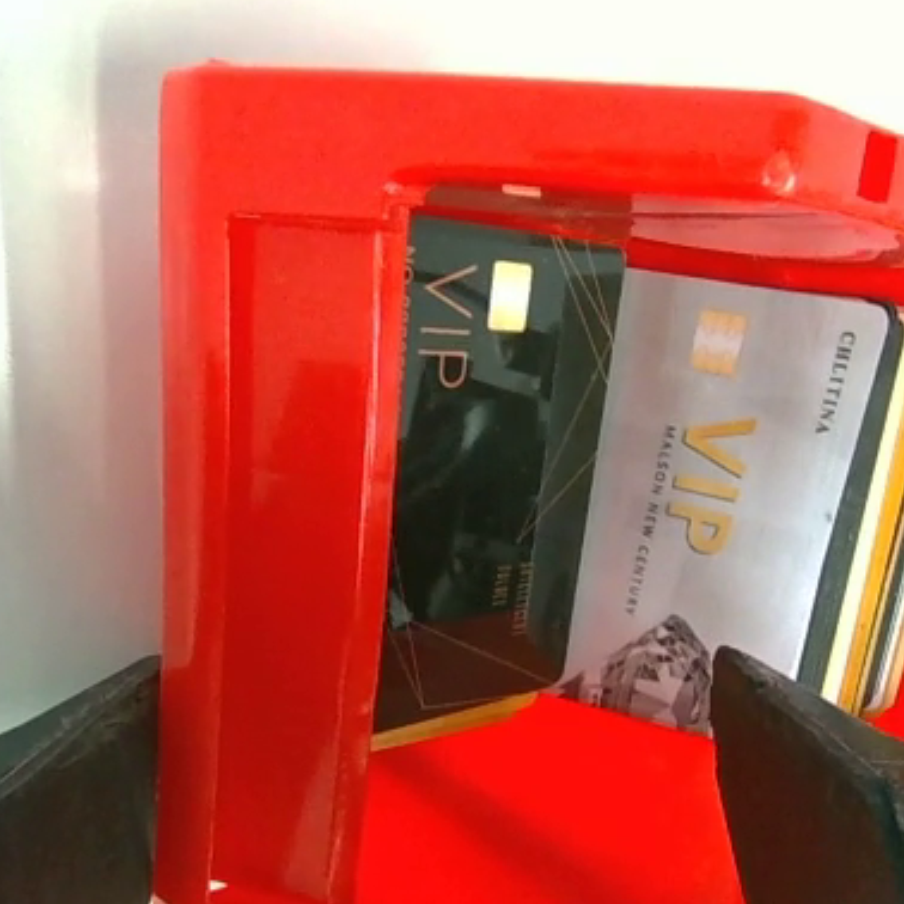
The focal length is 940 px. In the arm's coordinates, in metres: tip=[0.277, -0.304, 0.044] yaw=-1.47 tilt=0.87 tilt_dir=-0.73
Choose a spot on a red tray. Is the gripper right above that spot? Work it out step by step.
Red tray: at (512, 890)
Where the gripper would land: (386, 647)
Error right in the image ≈ -0.003 m
Error up in the image ≈ -0.028 m
Image right, in the arm's axes = (cos(yaw), sin(yaw)) = (cos(-1.47), sin(-1.47)) = (0.101, -0.995)
Image up, in the arm's axes = (-sin(yaw), cos(yaw)) = (0.995, 0.101)
Move = error right · image right + error up · image up = -0.003 · (0.101, -0.995) + (-0.028) · (0.995, 0.101) = (-0.028, 0.000) m
Target = tip + move = (0.277, -0.304) + (-0.028, 0.000) = (0.249, -0.304) m
Length of the move = √((-0.028)² + 0.000²) = 0.028 m
Lined up (within 0.02 m)? 0.028 ≥ 0.02, so no
